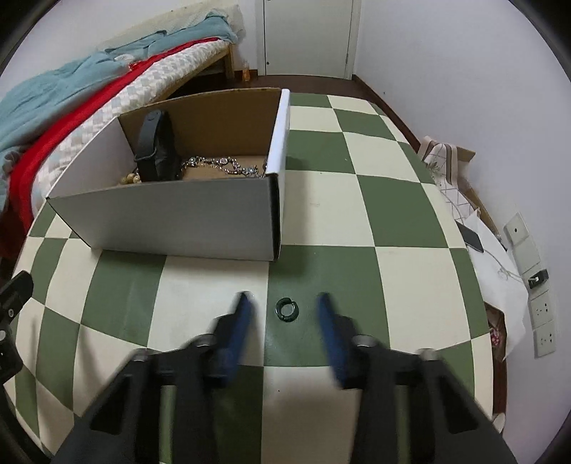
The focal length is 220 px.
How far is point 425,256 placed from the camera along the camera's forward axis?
0.144 m

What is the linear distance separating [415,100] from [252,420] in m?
1.356

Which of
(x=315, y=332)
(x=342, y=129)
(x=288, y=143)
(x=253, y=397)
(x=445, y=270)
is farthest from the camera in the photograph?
(x=342, y=129)

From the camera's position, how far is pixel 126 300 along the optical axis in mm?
122

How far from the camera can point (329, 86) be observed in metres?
1.503

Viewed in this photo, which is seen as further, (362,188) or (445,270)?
(362,188)

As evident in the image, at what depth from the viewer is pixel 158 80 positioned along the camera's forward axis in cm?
52.1

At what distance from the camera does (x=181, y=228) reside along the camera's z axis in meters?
0.114

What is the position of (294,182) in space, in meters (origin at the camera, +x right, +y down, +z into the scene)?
(0.009, -0.051, 0.182)

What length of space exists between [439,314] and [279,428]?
12.5 centimetres

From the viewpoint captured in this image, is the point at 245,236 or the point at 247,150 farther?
the point at 247,150

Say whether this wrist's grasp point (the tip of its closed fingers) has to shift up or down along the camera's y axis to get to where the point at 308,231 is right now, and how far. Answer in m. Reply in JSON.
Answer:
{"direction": "up", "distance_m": 0.044}

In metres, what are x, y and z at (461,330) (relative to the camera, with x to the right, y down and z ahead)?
(0.128, 0.064, 0.111)

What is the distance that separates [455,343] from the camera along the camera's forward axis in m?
0.106

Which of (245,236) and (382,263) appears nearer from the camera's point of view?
(245,236)

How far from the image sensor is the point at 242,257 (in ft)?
0.453

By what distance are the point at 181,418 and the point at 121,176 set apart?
0.752ft

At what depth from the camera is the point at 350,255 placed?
14.5cm

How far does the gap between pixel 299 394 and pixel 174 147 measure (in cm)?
22.1

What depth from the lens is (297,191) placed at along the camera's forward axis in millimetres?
176

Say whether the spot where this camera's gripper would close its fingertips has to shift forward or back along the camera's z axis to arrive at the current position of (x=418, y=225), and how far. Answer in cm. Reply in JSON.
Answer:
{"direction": "forward", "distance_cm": 3.0}

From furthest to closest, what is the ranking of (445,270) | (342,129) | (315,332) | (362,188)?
(342,129) > (362,188) > (445,270) > (315,332)

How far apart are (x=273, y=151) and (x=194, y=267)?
0.092 metres

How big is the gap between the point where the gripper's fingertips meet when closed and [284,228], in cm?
5.3

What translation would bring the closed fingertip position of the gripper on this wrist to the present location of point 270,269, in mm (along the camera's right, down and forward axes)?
(-10, -20, 10)

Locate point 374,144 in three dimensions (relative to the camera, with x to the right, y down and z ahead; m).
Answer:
(0.106, -0.114, 0.223)

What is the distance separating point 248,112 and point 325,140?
9.5 cm
